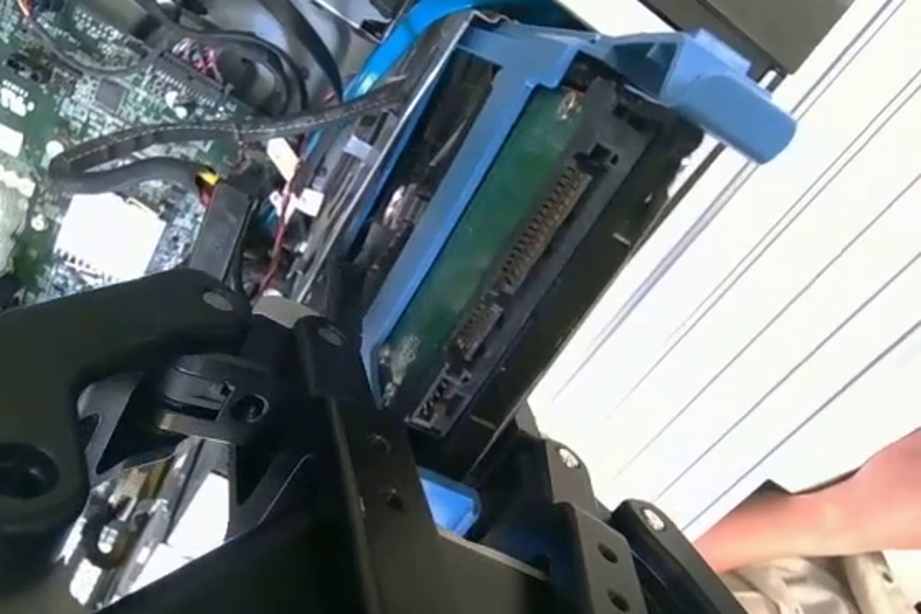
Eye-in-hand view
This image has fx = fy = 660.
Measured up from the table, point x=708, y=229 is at zero centimetres.
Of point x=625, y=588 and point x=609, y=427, point x=625, y=588 is higher.
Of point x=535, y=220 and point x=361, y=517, point x=535, y=220 is lower.
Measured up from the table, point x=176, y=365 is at twenty-six centimetres.
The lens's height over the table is thirty-four centimetres.
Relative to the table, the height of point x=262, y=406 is twenty-five centimetres.
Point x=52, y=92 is two centimetres above the table.
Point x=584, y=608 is twenty-eight centimetres above the table.
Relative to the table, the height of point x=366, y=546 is twenty-nine centimetres.
